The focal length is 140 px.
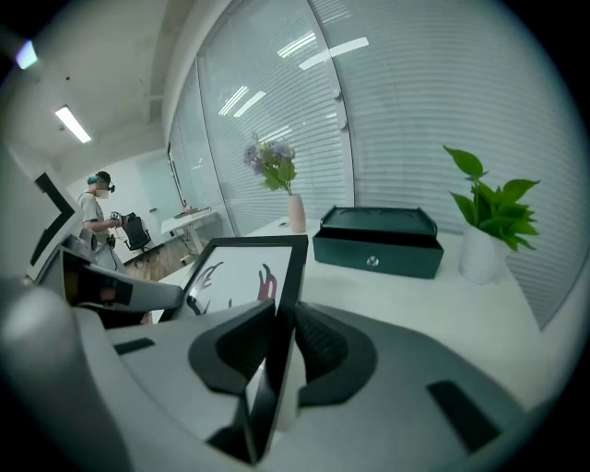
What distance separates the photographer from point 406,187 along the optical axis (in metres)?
0.339

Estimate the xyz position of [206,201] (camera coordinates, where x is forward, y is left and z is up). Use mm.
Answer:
(1549, 1044, 426)

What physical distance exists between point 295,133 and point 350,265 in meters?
0.541

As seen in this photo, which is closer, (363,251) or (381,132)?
(363,251)

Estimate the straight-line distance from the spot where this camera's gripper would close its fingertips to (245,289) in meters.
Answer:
0.044

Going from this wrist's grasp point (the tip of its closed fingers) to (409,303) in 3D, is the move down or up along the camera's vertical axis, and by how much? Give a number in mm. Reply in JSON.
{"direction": "down", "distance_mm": 49}

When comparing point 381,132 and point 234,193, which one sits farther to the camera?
point 234,193

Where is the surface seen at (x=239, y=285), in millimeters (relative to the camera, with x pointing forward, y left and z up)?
(134, 53, -51)

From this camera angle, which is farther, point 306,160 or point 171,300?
point 306,160

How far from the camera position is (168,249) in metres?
2.607

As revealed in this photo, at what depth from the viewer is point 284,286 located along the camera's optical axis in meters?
0.126

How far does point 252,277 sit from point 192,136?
1.868 m

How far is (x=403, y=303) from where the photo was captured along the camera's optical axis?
6.44 inches

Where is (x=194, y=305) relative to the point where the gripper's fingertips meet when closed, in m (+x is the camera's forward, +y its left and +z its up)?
(0.015, 0.094, -0.021)

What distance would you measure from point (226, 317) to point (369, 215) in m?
0.351

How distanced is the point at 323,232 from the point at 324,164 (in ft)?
1.044

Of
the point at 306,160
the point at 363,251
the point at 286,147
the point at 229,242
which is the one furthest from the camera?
the point at 306,160

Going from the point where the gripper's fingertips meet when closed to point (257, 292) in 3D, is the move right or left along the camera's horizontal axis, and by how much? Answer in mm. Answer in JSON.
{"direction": "left", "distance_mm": 25}

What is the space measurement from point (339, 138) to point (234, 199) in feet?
2.899

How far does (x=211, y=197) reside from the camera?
1.354 meters

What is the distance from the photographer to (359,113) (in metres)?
0.325

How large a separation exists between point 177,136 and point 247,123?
81.19 inches

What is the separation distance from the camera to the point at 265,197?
2.568ft

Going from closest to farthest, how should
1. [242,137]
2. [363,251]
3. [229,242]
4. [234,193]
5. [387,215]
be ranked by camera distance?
[229,242], [363,251], [387,215], [242,137], [234,193]

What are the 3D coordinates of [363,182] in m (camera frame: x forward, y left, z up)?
(0.421, -0.246, 0.181)

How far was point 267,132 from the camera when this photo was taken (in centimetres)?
57.2

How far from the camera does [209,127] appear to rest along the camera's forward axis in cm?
87.7
